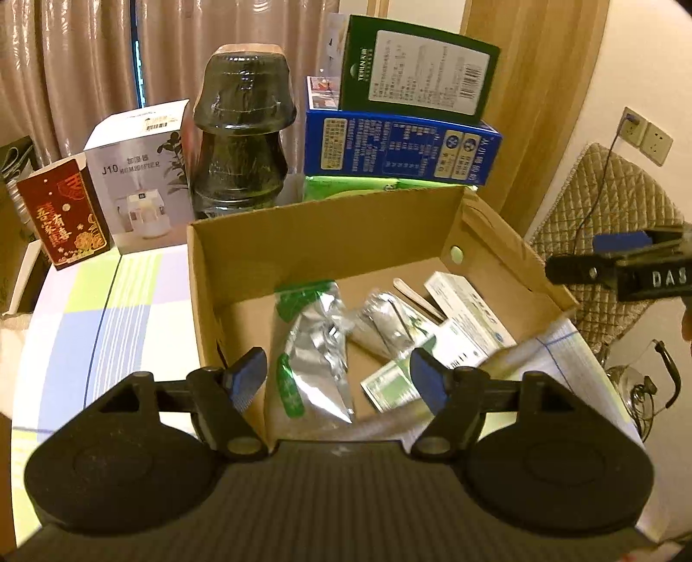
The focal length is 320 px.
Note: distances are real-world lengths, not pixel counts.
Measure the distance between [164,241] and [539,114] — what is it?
862mm

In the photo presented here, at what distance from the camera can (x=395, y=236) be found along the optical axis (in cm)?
38.1

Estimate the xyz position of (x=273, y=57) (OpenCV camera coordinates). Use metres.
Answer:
(-0.074, -0.223, 0.254)

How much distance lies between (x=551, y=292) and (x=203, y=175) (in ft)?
1.301

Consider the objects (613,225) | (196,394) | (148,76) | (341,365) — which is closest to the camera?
(196,394)

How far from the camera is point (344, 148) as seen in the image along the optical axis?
0.369 meters

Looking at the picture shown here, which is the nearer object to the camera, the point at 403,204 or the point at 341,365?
the point at 341,365

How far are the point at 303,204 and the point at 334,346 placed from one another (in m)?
0.137

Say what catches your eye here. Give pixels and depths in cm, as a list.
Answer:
- desk (130,294): 33.9 cm
- foil pouch (314,346): 28.2 cm
- open carton (329,242): 35.0 cm

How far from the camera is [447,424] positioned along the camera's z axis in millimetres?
69

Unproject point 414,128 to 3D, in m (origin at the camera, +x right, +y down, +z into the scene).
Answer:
(0.081, -0.189, 0.356)

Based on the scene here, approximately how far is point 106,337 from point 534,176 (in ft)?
3.373

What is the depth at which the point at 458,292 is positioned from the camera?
35.2 cm

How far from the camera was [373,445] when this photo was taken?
0.062 meters

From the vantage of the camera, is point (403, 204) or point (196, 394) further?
point (403, 204)

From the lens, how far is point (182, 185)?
34.1cm

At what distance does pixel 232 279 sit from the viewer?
1.056 feet

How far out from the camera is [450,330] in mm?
317
